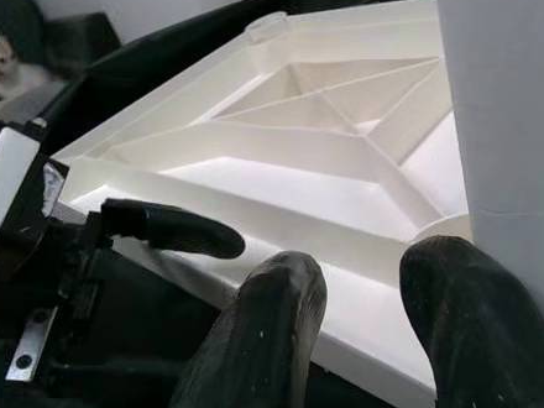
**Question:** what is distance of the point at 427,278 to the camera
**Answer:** 8.0 cm

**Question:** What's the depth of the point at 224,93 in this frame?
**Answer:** 49.9 cm

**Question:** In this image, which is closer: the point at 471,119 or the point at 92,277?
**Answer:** the point at 471,119

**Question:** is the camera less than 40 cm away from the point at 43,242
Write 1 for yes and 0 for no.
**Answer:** 1

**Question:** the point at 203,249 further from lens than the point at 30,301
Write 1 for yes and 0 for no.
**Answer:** 1

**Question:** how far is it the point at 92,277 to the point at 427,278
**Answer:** 19.9 cm

